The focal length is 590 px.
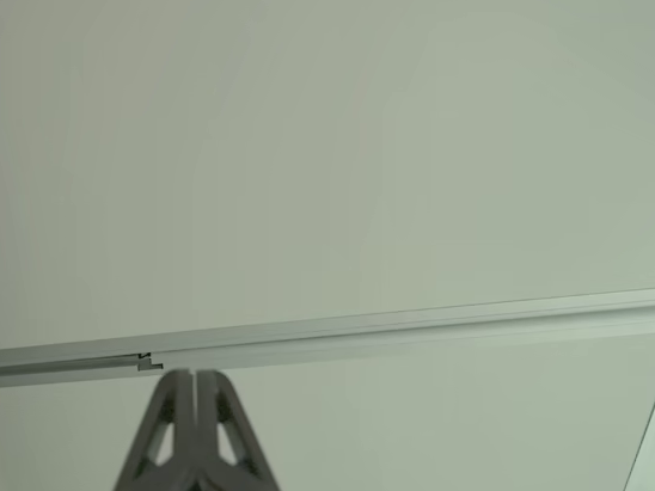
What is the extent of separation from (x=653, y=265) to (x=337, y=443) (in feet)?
1.387

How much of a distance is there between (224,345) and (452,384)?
0.294 metres

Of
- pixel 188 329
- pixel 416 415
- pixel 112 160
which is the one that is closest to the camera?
pixel 112 160

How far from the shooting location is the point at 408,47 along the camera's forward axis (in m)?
0.608

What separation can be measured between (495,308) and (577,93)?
24.2cm

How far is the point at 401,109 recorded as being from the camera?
0.630 meters

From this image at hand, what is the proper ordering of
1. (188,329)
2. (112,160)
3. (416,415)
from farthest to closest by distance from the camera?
1. (416,415)
2. (188,329)
3. (112,160)

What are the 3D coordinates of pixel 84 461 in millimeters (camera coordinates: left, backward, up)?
(321, -727, -290)

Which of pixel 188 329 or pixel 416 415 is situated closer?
pixel 188 329

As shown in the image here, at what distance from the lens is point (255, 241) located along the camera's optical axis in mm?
653

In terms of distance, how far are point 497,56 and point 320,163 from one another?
193 mm

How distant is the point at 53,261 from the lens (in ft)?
2.022

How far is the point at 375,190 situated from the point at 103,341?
358mm

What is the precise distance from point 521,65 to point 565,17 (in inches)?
2.16

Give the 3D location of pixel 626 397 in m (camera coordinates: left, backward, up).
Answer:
(-0.381, -0.831, -0.199)

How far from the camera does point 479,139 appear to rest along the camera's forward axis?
65.3cm

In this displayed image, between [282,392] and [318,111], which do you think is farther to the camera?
[282,392]

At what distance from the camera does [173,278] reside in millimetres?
653

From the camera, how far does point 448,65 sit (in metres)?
0.623

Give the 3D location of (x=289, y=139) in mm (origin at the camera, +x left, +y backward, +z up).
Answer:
(40, -617, 107)

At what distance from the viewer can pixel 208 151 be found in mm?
605

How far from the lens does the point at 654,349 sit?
2.624 feet
